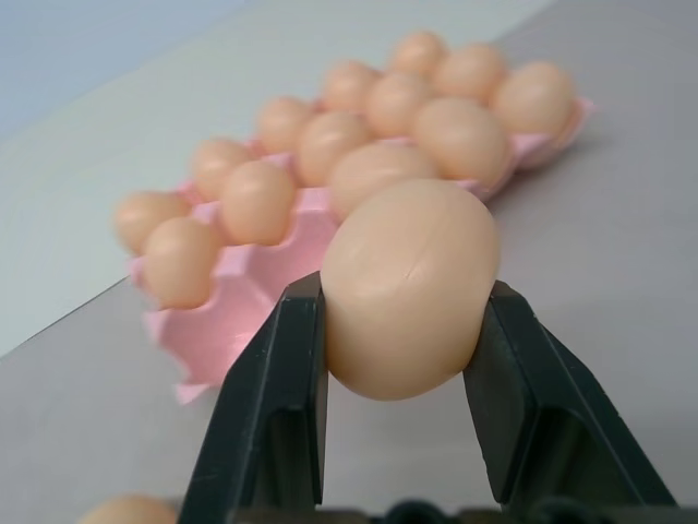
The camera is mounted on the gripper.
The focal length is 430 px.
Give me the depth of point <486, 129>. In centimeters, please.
18.7cm
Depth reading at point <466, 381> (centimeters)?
8.7cm
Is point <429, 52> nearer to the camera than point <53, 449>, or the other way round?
Point <53, 449>
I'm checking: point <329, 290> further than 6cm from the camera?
Yes
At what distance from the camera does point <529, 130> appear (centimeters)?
20.1cm
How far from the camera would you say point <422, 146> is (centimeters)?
19.5cm
